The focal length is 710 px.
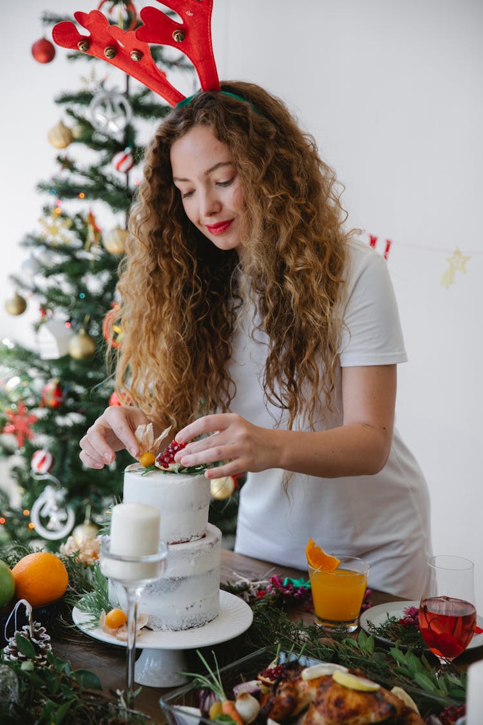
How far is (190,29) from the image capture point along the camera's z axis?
1582 mm

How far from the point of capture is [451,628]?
1064 mm

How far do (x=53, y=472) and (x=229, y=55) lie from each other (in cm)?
219

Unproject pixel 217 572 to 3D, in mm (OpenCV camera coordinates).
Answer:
(-39, 342, 1162)

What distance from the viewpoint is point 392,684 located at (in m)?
0.89

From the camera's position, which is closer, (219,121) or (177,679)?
(177,679)

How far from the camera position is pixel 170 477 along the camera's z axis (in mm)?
1139

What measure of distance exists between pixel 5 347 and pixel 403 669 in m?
2.37

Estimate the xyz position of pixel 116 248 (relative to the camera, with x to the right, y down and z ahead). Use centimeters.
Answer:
(-47, -43, 269)

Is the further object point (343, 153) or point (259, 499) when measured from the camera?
point (343, 153)

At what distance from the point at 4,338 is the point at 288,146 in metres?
2.23

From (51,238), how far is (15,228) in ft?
4.12

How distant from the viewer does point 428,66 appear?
9.55ft

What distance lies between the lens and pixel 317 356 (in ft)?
5.31

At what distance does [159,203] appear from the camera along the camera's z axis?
1.80m

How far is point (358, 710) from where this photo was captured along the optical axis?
0.80 metres

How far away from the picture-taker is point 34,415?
2.99 m

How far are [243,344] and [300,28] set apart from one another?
2.16m

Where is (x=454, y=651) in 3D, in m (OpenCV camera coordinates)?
(0.32, 0.44, 1.08)

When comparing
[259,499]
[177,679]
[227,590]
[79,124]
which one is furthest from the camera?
[79,124]

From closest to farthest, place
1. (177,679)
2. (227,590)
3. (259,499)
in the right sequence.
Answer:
(177,679) → (227,590) → (259,499)

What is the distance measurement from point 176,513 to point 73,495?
195 cm

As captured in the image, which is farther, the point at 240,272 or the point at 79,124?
the point at 79,124
